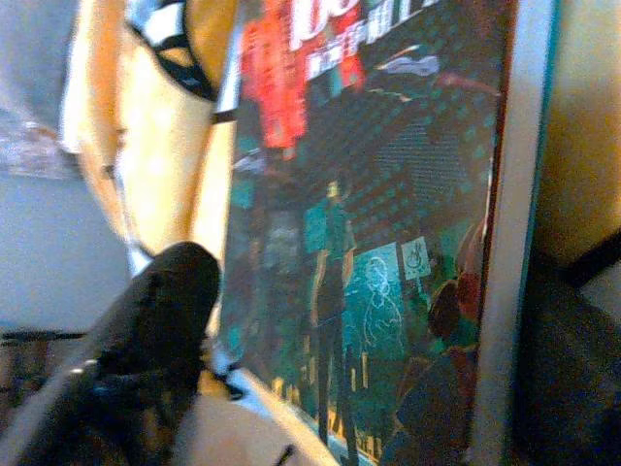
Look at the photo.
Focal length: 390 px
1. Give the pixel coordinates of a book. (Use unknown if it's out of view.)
(x=388, y=244)
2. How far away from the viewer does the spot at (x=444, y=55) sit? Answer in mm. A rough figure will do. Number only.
74
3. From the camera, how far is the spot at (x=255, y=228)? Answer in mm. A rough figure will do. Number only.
150
